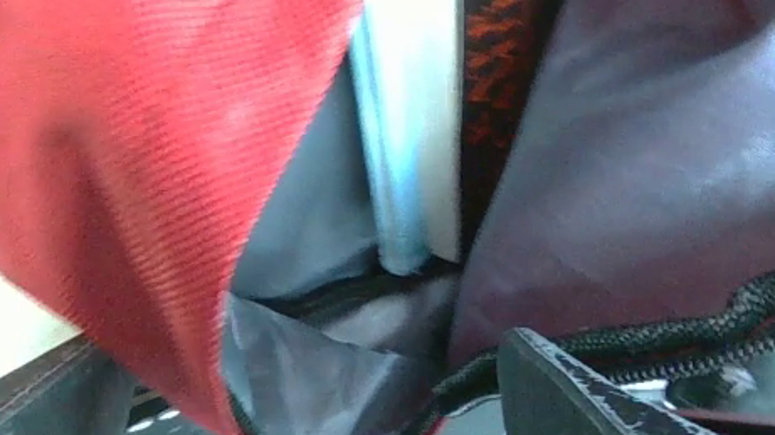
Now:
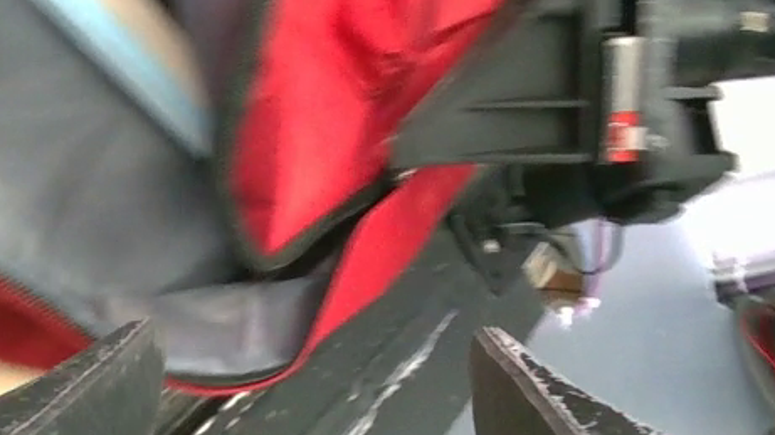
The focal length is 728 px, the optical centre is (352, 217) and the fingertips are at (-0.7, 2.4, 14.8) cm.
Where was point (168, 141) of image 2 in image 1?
[359, 157]
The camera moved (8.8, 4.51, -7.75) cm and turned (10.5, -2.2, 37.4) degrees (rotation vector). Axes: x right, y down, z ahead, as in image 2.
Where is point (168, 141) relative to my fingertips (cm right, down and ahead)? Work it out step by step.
Match in image 1: (359, 157)
Lens distortion: small
Corrected for the turn = (359, 157) rotated by (-10.5, 2.2, -37.4) degrees = (389, 281)
Shift in x = 389 - 168 = 221 px
Pixels from centre = 389 - 352 = 37 px
Depth = (focal length × move right - pixels from centre × move ahead) / shift = (728 × 8.8 - 37 × (-7.75)) / 221 = (6406.4 - (-286.75)) / 221 = 6693.15 / 221 = 30.3 cm
Right of the camera = (x - centre x) × depth / focal length = (168 - 352) × 30.3 / 728 = -7.7 cm
Down from the camera = (y - centre y) × depth / focal length = (141 - 217) × 30.3 / 728 = -3.2 cm
From the fingertips = (right, down, depth) - fingertips = (-7.7, -3.2, 30.3) - (-0.7, 2.4, 14.8) = (-7.0, -5.6, 15.5) cm
Would the fingertips close on that exact spot? no
